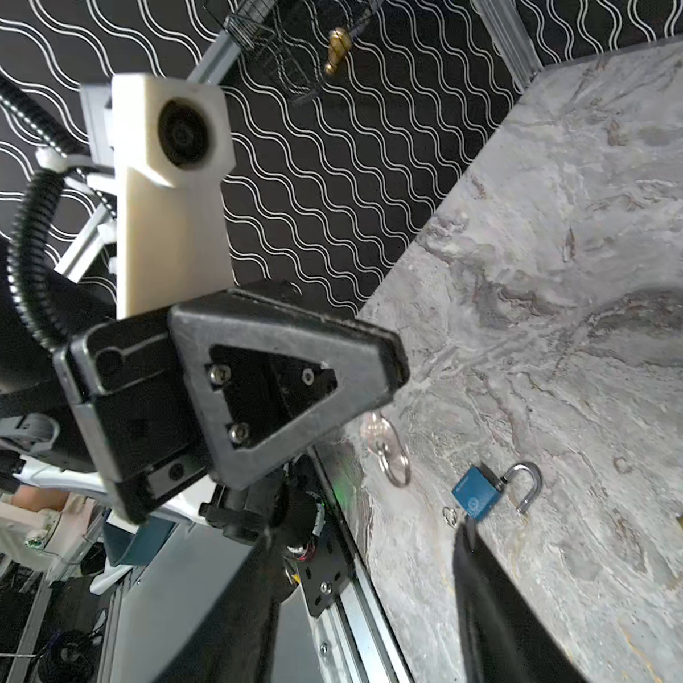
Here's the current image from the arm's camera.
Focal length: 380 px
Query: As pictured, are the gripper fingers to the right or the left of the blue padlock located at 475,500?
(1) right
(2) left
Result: 2
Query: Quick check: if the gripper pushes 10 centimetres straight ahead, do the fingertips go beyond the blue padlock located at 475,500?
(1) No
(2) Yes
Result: 1
